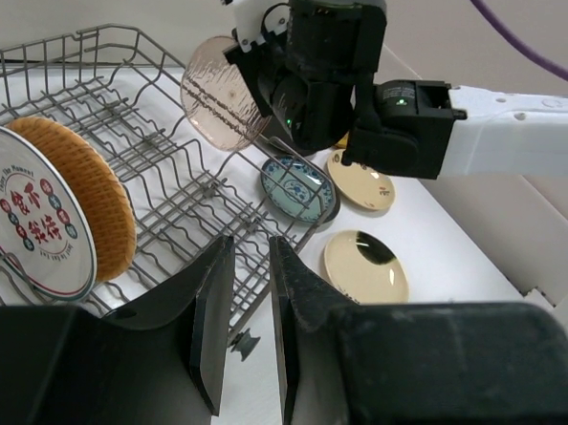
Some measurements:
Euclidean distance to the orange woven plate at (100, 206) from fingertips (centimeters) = 21.8
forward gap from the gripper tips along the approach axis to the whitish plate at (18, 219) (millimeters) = 132
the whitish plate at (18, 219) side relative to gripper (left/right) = left
